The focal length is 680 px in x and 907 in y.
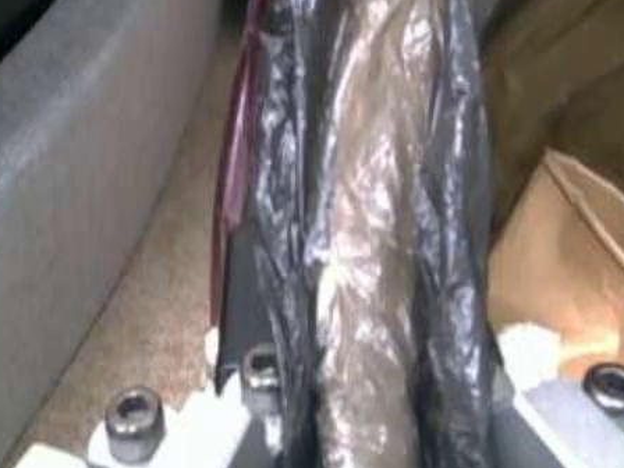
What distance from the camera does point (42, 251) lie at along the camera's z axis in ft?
1.279

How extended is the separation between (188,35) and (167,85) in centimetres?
3.8

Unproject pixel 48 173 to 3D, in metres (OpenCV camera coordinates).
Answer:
(-0.146, -0.025, 0.372)

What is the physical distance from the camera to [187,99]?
55.4 centimetres

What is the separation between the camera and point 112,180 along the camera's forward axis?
0.450m

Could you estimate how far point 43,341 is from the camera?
1.398 feet

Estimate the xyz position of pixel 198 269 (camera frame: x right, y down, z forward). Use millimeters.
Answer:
(-89, 21, 538)

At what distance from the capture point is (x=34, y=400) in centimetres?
43.7

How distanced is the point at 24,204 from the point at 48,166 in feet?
0.069

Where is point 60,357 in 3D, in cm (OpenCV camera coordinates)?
(-16.8, 6.2, 45.5)

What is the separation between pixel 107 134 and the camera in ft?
1.397

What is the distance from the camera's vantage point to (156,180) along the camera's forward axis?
20.88 inches

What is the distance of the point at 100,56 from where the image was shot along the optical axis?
0.394 metres

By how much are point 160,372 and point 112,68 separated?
0.168m

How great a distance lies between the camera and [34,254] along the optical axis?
38.3 centimetres
